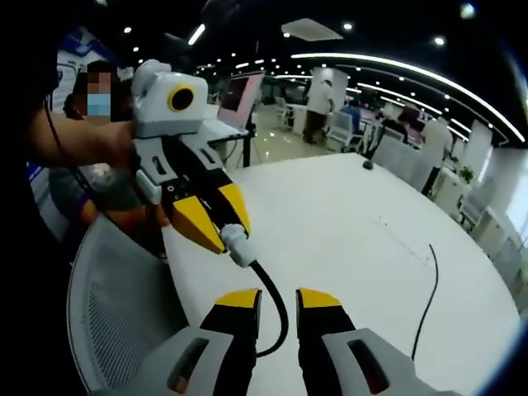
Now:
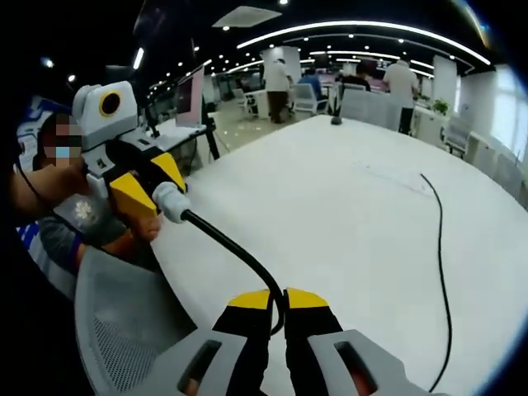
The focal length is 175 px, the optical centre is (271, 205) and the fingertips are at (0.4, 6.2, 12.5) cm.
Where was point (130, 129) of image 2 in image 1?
[193, 132]
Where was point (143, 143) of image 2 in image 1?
[207, 157]
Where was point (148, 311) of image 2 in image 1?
[144, 297]
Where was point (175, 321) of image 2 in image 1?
[167, 312]
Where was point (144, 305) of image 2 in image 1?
[142, 291]
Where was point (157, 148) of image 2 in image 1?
[223, 173]
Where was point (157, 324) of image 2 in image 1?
[150, 311]
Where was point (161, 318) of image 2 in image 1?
[155, 306]
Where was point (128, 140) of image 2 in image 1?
[189, 145]
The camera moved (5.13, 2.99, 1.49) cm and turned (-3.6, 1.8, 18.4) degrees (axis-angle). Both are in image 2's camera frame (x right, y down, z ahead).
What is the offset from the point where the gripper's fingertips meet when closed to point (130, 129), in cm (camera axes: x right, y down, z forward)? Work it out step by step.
In image 1: (193, 132)
Lens distortion: too large to triangulate
Depth by eye ≈ 14.6 cm
Right of the camera ≈ -17.3 cm
Down from the camera ≈ -9.2 cm
From the fingertips = (right, down, depth) - fingertips = (-17.3, -9.2, 14.6) - (0.4, 6.2, 12.5) = (-17.7, -15.4, 2.1) cm
Between the fingers? no
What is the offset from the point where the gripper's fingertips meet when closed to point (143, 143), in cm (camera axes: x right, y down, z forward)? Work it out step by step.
In image 1: (207, 157)
Lens distortion: too large to triangulate
Depth by eye ≈ 13.8 cm
Right of the camera ≈ -13.4 cm
Down from the camera ≈ -6.5 cm
From the fingertips = (right, down, depth) - fingertips = (-13.4, -6.5, 13.8) - (0.4, 6.2, 12.5) = (-13.8, -12.7, 1.3) cm
Between the fingers? no
